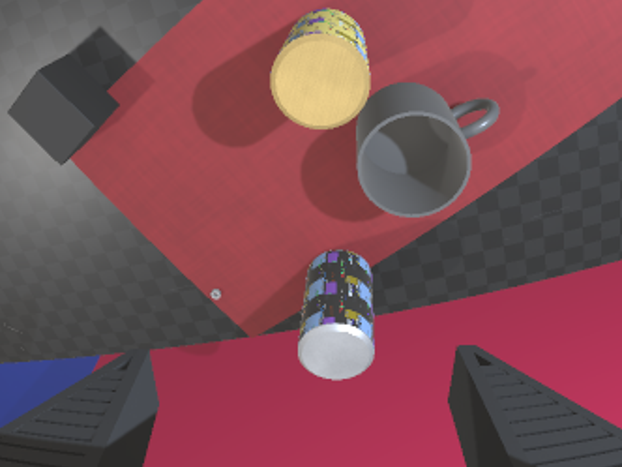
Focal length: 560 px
For the can at (323, 70) versus the block at (62, 107), closer to the camera is the can.
The depth at the mug at (416, 149) is 499mm.
The range from the camera to pixel (375, 385) is 809mm.
